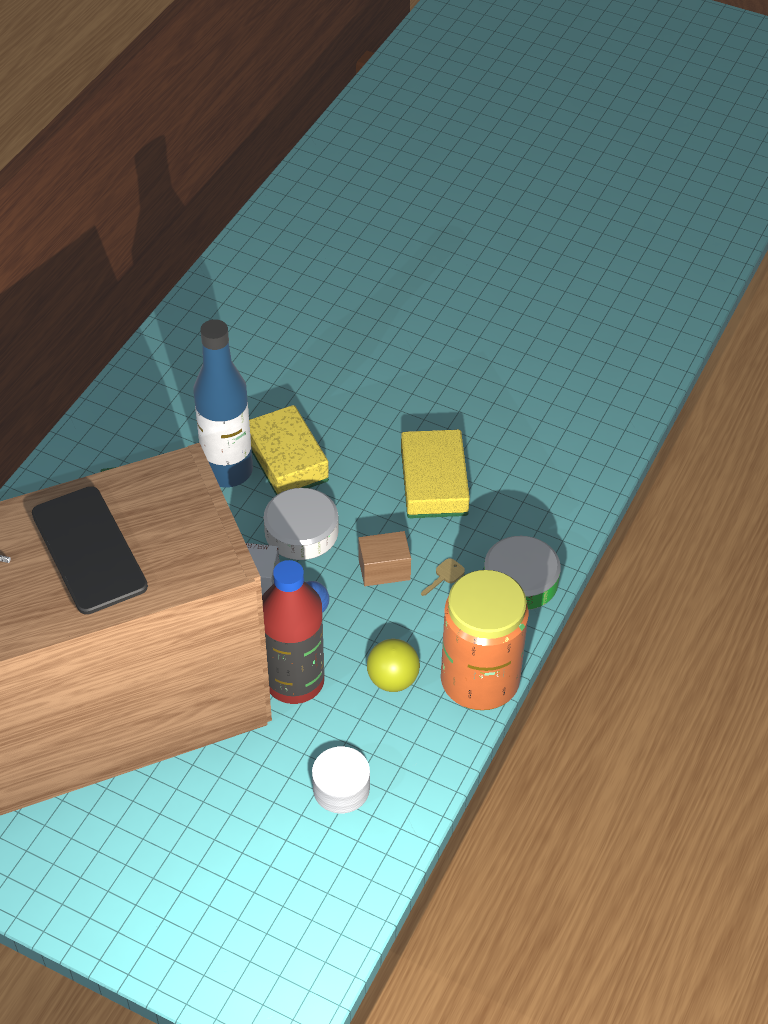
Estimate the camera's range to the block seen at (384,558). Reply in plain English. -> Depth: 6.1 feet.
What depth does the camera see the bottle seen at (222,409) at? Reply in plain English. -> 6.2 feet from the camera.
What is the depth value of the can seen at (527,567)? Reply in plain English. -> I'd say 6.1 feet.
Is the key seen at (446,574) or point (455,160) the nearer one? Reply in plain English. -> The key seen at (446,574) is closer.
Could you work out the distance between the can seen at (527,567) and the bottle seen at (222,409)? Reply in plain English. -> It comes to 1.3 feet.
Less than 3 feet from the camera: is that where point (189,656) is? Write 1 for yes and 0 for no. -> 0
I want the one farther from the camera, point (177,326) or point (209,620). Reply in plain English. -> Point (177,326) is farther.
